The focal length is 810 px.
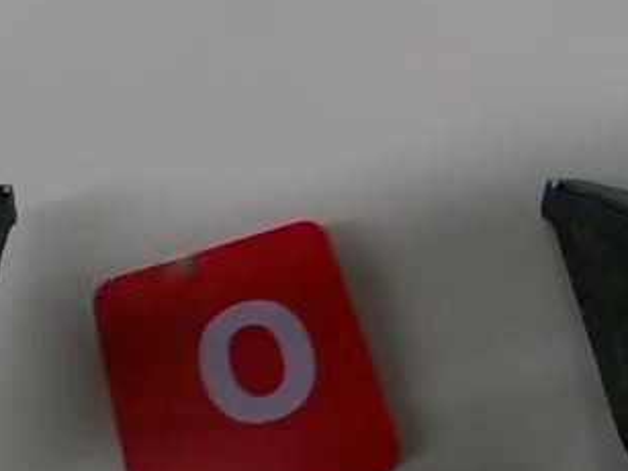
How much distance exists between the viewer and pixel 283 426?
0.305 feet

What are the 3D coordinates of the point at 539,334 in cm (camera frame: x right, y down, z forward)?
(2.7, 1.2, 10.5)

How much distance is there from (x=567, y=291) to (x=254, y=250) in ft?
0.128

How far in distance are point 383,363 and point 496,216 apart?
2.4 centimetres

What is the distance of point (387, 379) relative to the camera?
0.104 metres

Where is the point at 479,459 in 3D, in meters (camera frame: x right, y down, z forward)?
(0.019, 0.026, 0.101)

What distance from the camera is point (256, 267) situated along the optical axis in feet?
0.319

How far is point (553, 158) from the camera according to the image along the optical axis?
0.363 feet

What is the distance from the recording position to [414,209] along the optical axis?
0.110 meters

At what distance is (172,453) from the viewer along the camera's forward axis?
92mm

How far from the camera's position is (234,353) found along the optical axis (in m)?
0.095

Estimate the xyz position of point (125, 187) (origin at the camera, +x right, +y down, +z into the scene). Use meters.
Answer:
(-0.026, -0.007, 0.110)

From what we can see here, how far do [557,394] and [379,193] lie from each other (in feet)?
0.105

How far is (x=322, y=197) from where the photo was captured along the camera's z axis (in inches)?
4.34

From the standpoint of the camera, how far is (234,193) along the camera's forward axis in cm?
11.0

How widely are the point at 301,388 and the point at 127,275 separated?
2.4cm

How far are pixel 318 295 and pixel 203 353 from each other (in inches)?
0.58
